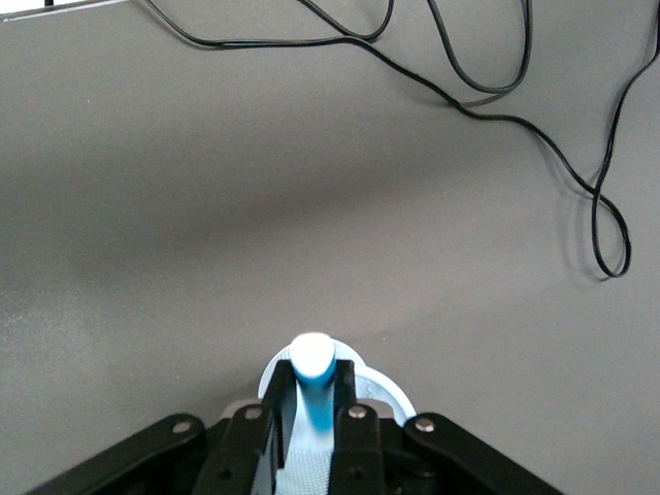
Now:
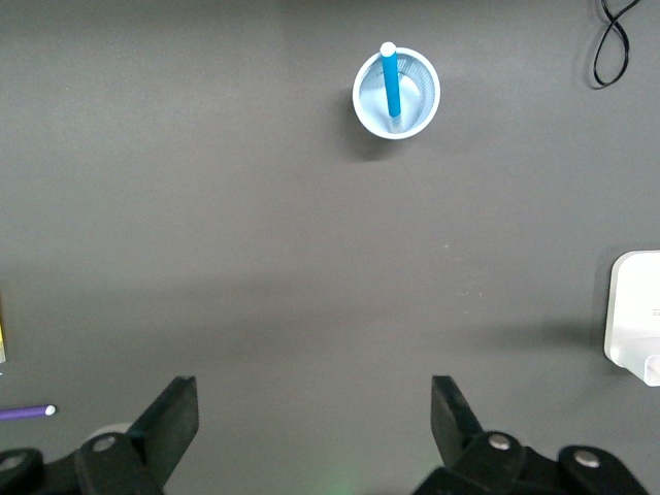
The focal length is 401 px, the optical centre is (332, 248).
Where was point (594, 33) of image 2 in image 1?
[574, 209]
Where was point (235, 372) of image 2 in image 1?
out of view
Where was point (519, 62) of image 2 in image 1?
[492, 271]
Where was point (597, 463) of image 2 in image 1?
on the gripper
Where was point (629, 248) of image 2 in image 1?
out of view
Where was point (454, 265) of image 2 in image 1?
out of view
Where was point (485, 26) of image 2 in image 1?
[427, 233]
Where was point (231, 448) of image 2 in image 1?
out of view
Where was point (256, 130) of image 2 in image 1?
out of view
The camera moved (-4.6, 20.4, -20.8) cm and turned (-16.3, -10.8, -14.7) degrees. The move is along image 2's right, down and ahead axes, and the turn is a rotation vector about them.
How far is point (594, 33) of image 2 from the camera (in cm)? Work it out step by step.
In image 1: (574, 209)
Lens distortion: small
Corrected for the turn = (574, 209) rotated by (16.3, 10.8, 14.7) degrees = (728, 162)
Parallax in x = 728 - 594 = 134 px
Pixels from centre = 728 - 332 = 396 px
Depth = (focal length * move right - pixels from centre * move ahead) / parallax = (401 * (-4.6) - 396 * (-20.8)) / 134 = (-1844.6 - (-8236.8)) / 134 = 6392.2 / 134 = 47.7 cm
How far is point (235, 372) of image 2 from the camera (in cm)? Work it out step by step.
In image 1: out of view, so can't triangulate
Depth by eye: about 60.6 cm
